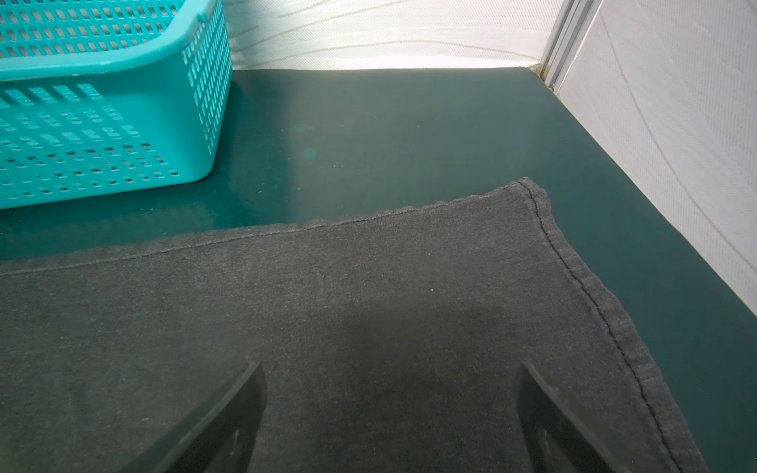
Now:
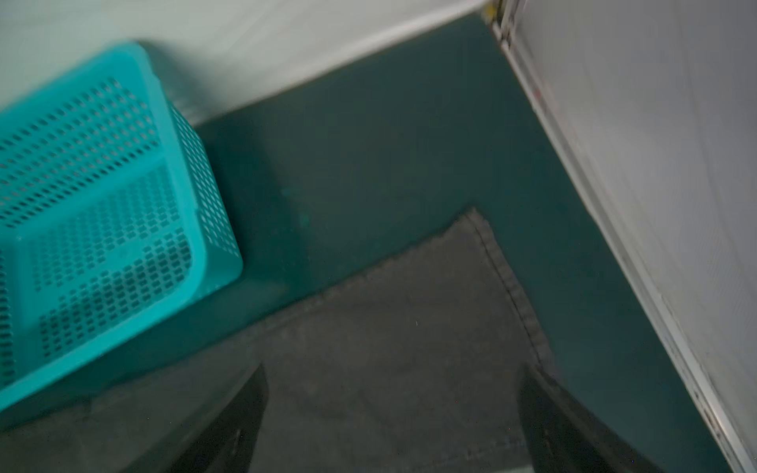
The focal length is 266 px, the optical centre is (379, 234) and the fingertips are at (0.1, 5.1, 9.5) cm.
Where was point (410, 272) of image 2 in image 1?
[433, 224]
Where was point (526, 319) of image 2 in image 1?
[609, 318]
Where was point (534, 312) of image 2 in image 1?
[623, 311]
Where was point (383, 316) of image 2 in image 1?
[383, 266]
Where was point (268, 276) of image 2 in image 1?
[235, 194]
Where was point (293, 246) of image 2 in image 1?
[284, 172]
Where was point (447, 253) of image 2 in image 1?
[487, 214]
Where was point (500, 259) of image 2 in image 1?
[560, 240]
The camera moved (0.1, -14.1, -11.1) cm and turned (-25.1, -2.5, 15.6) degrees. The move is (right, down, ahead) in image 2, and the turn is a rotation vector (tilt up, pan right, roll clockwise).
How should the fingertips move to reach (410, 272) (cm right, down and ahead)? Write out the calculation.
Match in image 1: (433, 224)
Lens distortion: small
Corrected for the turn = (433, 224) rotated by (25.1, 2.5, -15.6) degrees = (431, 79)
Shift in y = 79 - 272 = -193 px
Pixels from centre = 79 - 234 = -155 px
Depth = (focal length · move down - pixels from centre · move ahead) / shift = (266 · (-14.1) - (-155) · (-11.1)) / (-193) = (-3750.6 - 1720.5) / (-193) = -5471.1 / (-193) = 28.3 cm
Right of the camera ≈ 3.2 cm
Down from the camera ≈ 3.8 cm
Offset = (right, down, depth) - fingertips = (3.2, 3.8, 28.3) - (0.1, 5.1, 9.5) = (3.1, -1.3, 18.8) cm
Is that point where the fingertips would close? no
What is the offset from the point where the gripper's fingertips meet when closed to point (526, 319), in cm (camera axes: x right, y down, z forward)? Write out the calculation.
Match in image 1: (609, 318)
Lens distortion: small
Corrected for the turn = (609, 318) rotated by (25.1, 2.5, -15.6) degrees = (632, 131)
Shift in y = 131 - 319 = -188 px
Pixels from centre = 131 - 234 = -103 px
Depth = (focal length · move down - pixels from centre · move ahead) / shift = (266 · (-14.1) - (-103) · (-11.1)) / (-188) = (-3750.6 - 1143.3) / (-188) = -4893.9 / (-188) = 26.0 cm
Right of the camera ≈ 14.4 cm
Down from the camera ≈ 7.8 cm
Offset = (right, down, depth) - fingertips = (14.4, 7.8, 26.0) - (0.1, 5.1, 9.5) = (14.3, 2.7, 16.5) cm
Is that point where the fingertips would close? no
